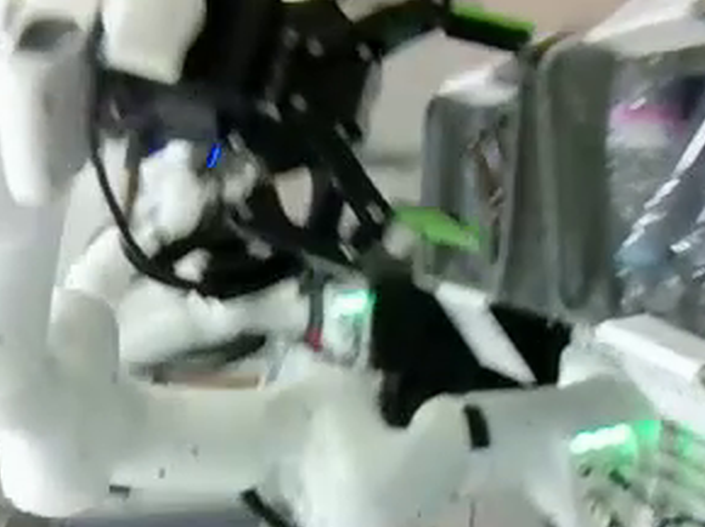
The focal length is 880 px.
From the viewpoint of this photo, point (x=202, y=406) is 862 millimeters away.
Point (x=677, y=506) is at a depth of 894 millimeters.
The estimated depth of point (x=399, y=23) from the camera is 373 millimeters.
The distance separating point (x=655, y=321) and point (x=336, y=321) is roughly 1512 millimeters.
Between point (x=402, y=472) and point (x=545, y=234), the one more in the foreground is point (x=545, y=234).
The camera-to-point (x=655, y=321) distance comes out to 617 millimeters.
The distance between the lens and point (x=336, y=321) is 2103 millimeters.
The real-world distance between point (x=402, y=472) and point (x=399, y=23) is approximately 664 millimeters.
